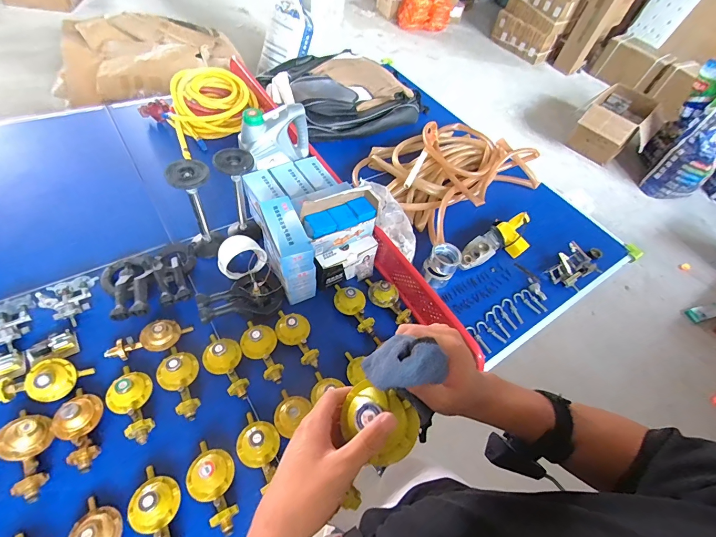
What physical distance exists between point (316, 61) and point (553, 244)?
1.37 m

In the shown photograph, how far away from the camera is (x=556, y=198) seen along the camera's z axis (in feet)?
4.68

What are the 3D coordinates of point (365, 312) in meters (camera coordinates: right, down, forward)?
(0.019, 0.120, 0.930)

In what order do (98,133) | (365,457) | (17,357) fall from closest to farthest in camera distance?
1. (365,457)
2. (17,357)
3. (98,133)

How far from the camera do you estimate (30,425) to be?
657mm

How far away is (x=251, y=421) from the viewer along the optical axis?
0.74m

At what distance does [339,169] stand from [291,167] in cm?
47.8

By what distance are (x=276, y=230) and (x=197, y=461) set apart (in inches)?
19.67

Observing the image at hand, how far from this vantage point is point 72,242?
3.143 feet

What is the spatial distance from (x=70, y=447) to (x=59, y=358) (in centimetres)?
18.8

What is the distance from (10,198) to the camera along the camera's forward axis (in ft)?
3.24

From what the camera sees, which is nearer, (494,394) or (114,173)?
(494,394)

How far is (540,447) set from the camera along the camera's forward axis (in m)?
0.41

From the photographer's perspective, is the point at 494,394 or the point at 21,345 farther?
the point at 21,345

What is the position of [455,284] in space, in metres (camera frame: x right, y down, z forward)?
(0.299, 0.048, 1.056)

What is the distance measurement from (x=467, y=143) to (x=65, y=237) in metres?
1.44

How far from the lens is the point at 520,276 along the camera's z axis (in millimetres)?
1143

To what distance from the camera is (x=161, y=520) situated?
0.61m

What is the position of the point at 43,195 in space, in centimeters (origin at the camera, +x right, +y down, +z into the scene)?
(-90.6, -21.0, 99.2)

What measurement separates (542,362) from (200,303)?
214.5 centimetres

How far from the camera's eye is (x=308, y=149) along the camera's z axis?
111.0 centimetres

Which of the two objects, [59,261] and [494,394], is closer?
[494,394]

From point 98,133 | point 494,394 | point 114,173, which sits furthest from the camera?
point 98,133
